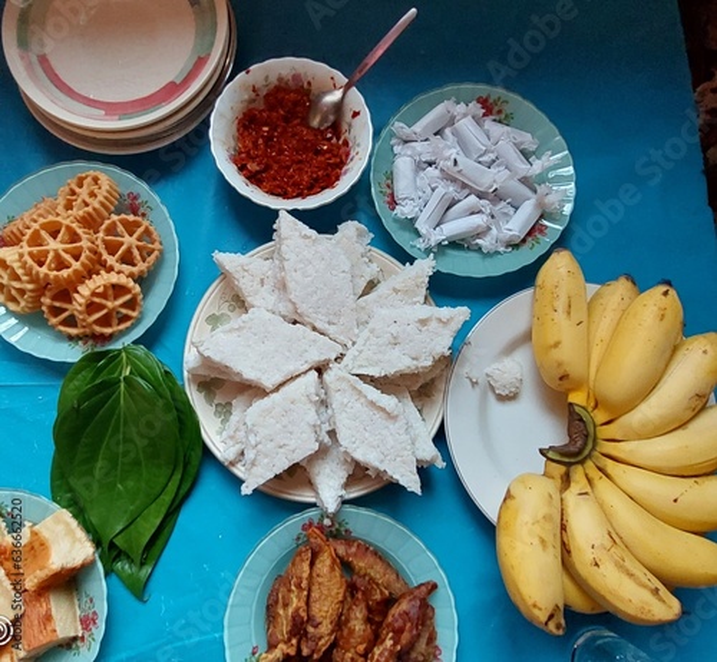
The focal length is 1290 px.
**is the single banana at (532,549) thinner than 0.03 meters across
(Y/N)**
N

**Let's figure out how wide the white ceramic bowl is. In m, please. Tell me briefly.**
Around 0.15 meters, I'd say.

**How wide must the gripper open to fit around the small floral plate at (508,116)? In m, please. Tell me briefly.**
About 0.20 meters across.

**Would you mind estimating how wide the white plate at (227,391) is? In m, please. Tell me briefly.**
Probably around 0.25 meters.

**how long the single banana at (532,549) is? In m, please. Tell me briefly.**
It comes to about 0.13 meters.

